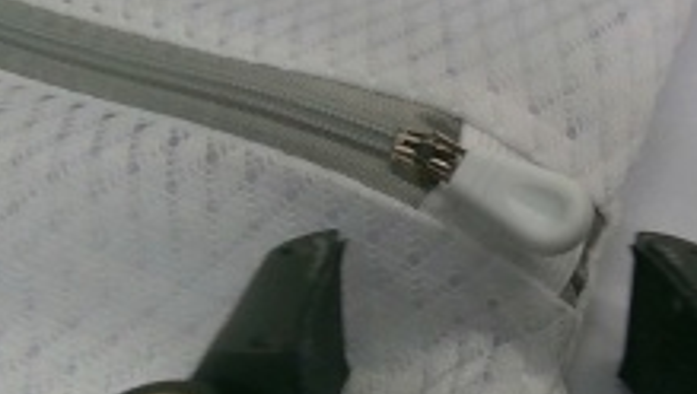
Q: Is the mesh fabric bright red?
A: No, it's white.
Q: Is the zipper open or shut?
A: Shut.
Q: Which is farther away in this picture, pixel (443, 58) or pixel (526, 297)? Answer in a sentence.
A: I think pixel (443, 58).
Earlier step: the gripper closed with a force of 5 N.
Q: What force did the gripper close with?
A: 5 N.
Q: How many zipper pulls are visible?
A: One.
